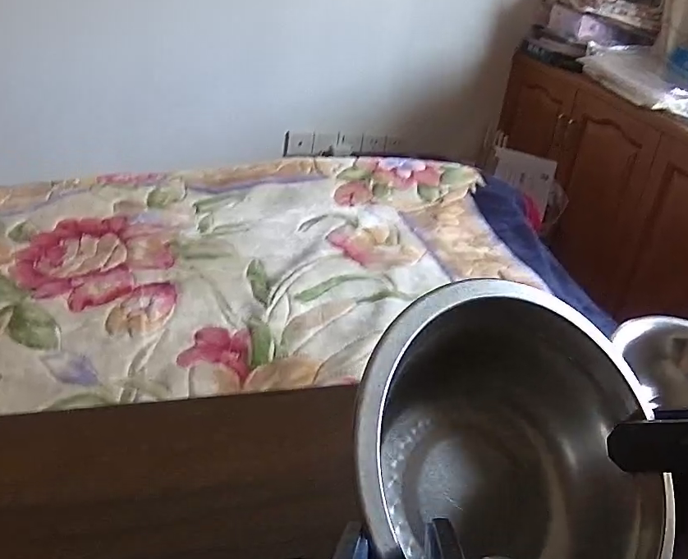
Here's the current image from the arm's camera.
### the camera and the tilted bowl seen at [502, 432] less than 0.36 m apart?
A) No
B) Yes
B)

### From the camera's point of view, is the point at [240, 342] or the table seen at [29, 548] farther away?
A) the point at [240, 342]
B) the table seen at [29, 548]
A)

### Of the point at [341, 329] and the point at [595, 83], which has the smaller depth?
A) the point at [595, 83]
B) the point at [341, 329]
B)

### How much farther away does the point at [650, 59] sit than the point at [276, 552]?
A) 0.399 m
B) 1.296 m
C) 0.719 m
B)

